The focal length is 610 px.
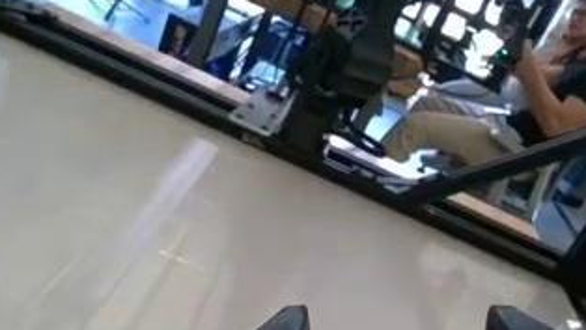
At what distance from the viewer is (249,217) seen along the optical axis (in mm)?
539

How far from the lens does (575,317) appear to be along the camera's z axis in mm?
631

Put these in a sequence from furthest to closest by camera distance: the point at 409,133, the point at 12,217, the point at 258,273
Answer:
the point at 409,133 > the point at 258,273 > the point at 12,217

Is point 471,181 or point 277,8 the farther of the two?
point 277,8

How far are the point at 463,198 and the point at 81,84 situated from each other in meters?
0.48

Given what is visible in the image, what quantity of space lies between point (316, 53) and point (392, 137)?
1.72 m

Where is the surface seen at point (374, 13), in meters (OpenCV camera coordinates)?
(0.083, -0.151, 0.622)

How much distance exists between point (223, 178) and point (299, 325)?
1.630ft

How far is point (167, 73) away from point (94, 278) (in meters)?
0.39

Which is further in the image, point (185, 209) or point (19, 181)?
point (185, 209)

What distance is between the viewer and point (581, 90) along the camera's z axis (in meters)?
2.23

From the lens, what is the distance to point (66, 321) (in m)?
0.34

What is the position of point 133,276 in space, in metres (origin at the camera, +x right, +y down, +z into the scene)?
(-0.104, 0.074, 0.401)

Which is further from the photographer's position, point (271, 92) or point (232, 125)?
point (271, 92)

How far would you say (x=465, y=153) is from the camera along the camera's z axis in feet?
7.79

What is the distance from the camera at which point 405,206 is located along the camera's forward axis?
693 millimetres

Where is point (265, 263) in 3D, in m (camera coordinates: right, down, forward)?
(-0.021, 0.079, 0.482)

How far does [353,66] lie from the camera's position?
630 mm

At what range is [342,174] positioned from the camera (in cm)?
68.6

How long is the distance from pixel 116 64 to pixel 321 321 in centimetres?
40.4

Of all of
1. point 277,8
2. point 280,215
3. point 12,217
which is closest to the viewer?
point 12,217

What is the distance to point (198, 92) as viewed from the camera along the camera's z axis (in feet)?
2.42

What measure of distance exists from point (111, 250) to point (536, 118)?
2.10m
